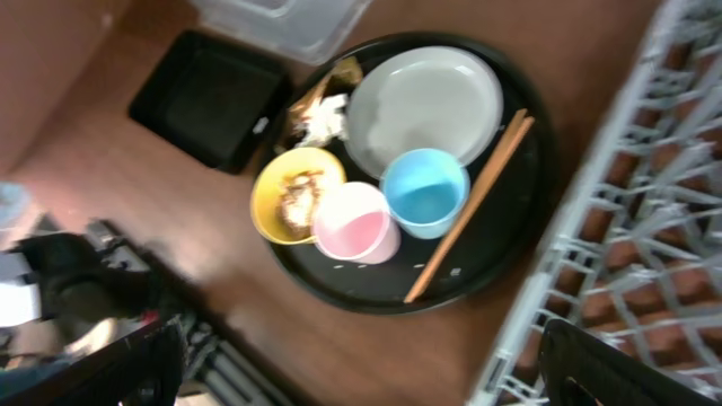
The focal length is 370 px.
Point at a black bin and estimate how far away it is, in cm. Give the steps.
Location: (209, 97)
Opposite edges: (178, 148), (244, 48)
Size in the image = √((244 - 178)² + (148 - 48)²) = 120 px
Physical size ≈ 19.7 cm
Distance from the camera = focal length × physical size / size in the image = 370 × 19.7 / 120 = 60.7 cm
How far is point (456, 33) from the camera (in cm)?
49.0
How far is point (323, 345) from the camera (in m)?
0.41
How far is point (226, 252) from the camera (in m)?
0.50
